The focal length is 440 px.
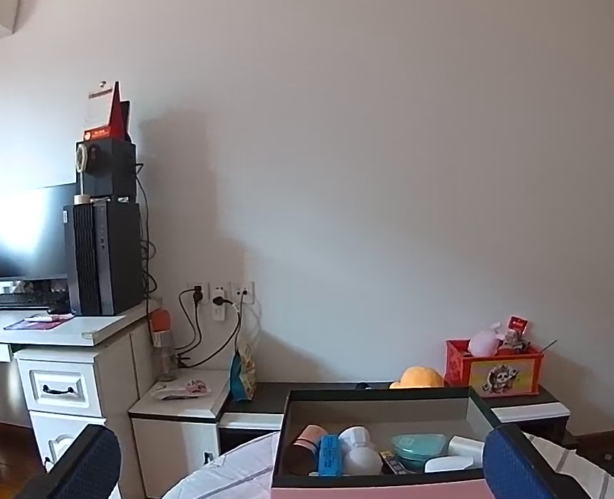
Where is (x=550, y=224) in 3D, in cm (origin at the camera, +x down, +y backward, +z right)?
(-12.6, -158.1, 98.0)

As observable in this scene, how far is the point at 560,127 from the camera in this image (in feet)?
5.145

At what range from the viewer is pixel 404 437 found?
1.654ft

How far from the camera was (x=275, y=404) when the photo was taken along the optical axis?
1.417m

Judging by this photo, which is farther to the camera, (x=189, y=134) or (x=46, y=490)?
(x=189, y=134)

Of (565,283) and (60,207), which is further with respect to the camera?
(565,283)

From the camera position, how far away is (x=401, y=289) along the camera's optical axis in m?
1.600

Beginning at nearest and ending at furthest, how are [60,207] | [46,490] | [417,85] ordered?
[46,490] < [60,207] < [417,85]

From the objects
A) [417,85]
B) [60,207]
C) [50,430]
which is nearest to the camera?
[50,430]

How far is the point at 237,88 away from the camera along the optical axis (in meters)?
1.596

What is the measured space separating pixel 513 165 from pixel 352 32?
814 millimetres

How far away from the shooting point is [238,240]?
160.7 centimetres

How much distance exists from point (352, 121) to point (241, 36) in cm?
56.1

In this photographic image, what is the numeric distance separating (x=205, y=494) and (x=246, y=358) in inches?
40.68

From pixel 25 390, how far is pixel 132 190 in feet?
2.577

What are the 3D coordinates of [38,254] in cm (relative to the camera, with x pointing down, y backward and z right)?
(-0.8, -146.7, -102.9)

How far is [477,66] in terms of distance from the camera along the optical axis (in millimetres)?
1571

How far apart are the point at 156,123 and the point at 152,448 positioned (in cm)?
119.4

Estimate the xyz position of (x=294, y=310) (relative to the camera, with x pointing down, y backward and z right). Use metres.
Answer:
(0.224, -1.611, -0.046)

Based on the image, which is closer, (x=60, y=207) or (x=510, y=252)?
(x=60, y=207)

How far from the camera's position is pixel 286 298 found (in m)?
1.610

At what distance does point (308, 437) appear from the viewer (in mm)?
489

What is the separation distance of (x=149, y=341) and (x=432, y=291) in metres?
1.054
